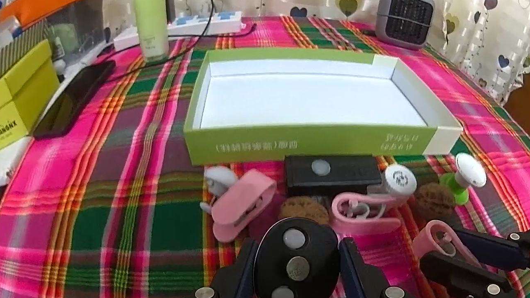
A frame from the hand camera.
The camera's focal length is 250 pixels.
which way does the small pink clip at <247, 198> move in the image to get to the green box at <265, 103>, up or down?
[A] down
[B] up
Answer: B
If someone dragged the small pink clip to the green box at <265, 103>, would that drag bring the object closer to the camera or farther from it?
[A] farther
[B] closer
Answer: A
